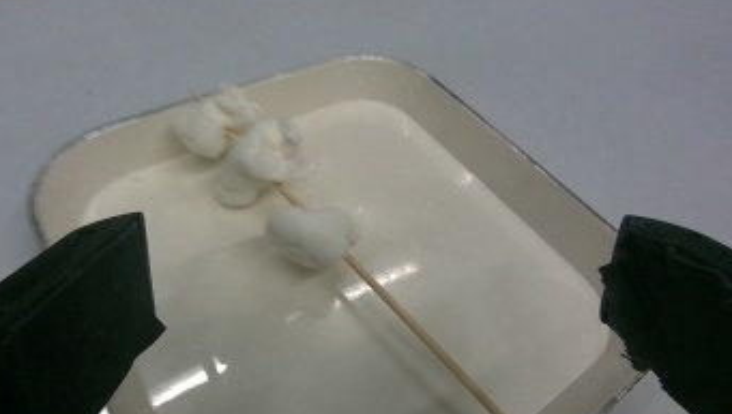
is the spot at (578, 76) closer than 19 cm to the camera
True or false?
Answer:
false
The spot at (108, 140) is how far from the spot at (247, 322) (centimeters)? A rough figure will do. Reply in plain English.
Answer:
Estimated: 8 cm.
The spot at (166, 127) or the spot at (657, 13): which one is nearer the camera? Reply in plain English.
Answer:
The nearer one is the spot at (166, 127).
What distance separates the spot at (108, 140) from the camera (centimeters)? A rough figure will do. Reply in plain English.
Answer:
Roughly 15 cm.
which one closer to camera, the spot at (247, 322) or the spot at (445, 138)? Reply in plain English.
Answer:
That would be the spot at (247, 322).
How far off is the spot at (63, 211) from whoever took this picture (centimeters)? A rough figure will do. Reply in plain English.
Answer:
Depth: 14 cm.
